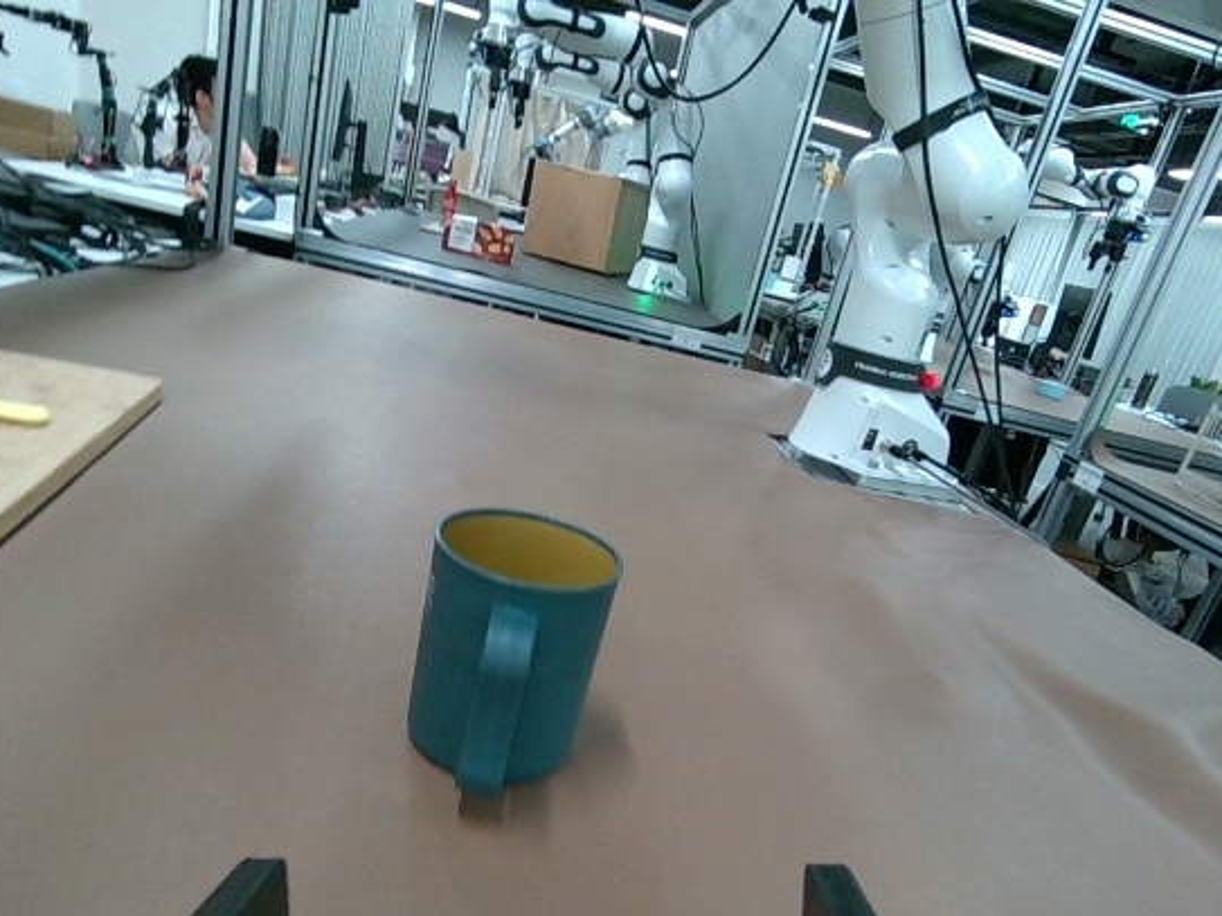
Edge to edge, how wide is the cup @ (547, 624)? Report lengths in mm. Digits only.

72

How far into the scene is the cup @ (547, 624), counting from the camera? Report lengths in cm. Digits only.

34.2

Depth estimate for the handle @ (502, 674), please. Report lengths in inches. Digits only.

13.0

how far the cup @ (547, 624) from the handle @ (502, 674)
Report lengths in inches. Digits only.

1.1

